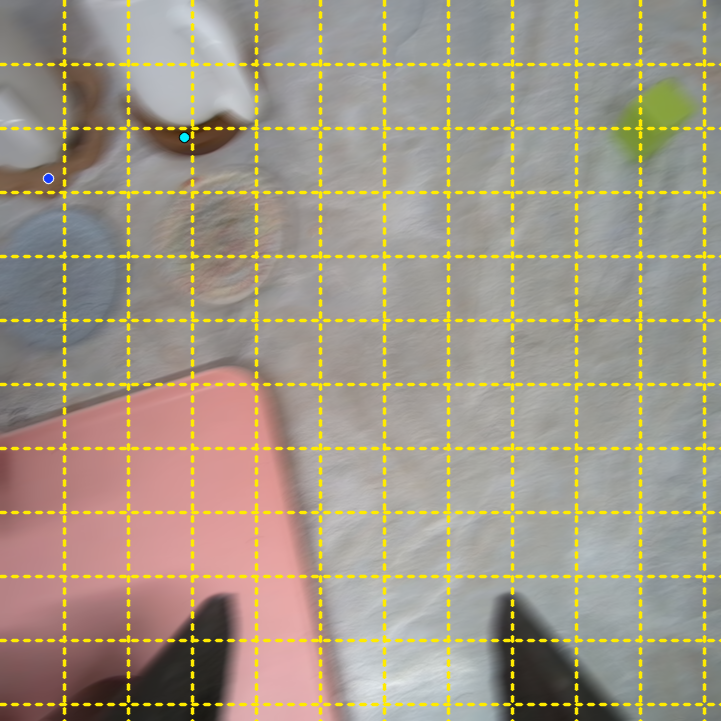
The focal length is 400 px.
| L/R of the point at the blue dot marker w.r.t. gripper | left |
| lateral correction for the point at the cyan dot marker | left |
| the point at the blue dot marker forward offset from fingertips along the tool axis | 31.0 cm |
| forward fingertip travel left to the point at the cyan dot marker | 31.1 cm |
